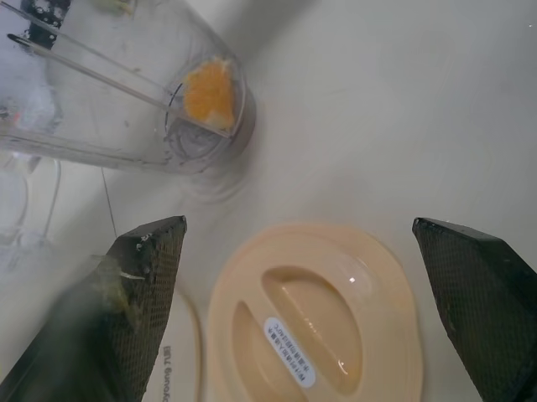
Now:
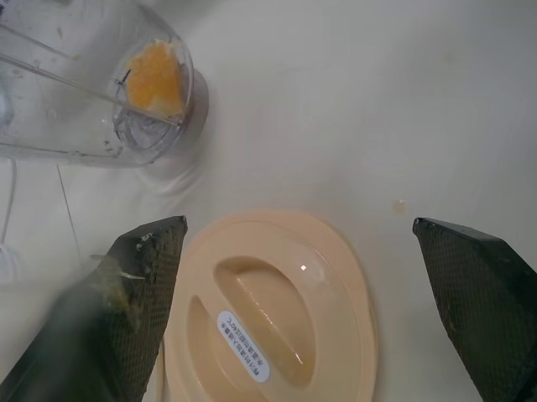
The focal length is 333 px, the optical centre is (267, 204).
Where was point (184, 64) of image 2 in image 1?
[237, 82]
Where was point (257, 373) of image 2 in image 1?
[302, 378]
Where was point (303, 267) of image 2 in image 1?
[352, 279]
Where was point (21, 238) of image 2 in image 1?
[62, 237]
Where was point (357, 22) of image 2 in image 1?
[407, 48]
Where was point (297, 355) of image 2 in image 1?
[340, 364]
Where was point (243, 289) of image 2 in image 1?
[289, 297]
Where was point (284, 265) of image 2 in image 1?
[332, 276]
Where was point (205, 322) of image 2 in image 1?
[250, 326]
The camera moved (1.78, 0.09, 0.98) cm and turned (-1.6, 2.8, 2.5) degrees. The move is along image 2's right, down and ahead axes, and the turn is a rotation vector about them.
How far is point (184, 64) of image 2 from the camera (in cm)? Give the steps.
Same point in image 1: (237, 82)
Lens distortion: small
Corrected for the turn = (237, 82) rotated by (1.6, -2.8, -2.5) degrees = (214, 72)
Shift in x = 214 - 184 = 30 px
Pixels from centre = 214 - 267 = -53 px
Depth = (focal length * move right - pixels from centre * move ahead) / shift = (333 * 1.78 - (-53) * 0.98) / 30 = (592.74 - (-51.94)) / 30 = 644.68 / 30 = 21.5 cm
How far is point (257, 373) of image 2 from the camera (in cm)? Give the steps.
Same point in image 1: (302, 378)
Lens distortion: small
Corrected for the turn = (302, 378) rotated by (1.6, -2.8, -2.5) degrees = (292, 364)
Shift in x = 292 - 257 = 35 px
Pixels from centre = 292 - 267 = 25 px
Depth = (focal length * move right - pixels from centre * move ahead) / shift = (333 * 1.78 - 25 * 0.98) / 35 = (592.74 - 24.5) / 35 = 568.24 / 35 = 16.2 cm
